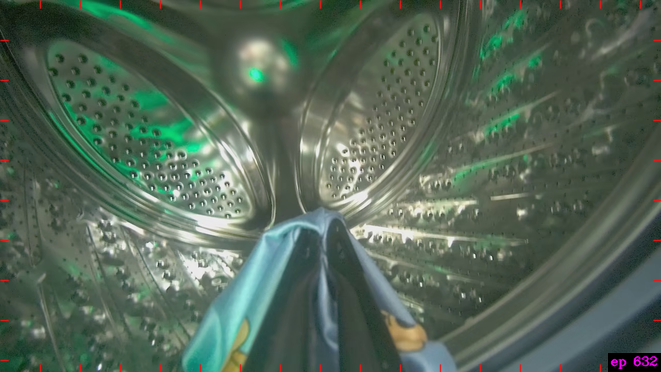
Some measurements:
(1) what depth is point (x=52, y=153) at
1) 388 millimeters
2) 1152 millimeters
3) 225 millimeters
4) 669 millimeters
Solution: 3) 225 millimeters
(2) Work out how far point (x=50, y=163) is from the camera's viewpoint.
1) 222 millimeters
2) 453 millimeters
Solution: 1) 222 millimeters
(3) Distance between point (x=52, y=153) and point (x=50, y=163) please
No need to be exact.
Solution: 10 millimeters.
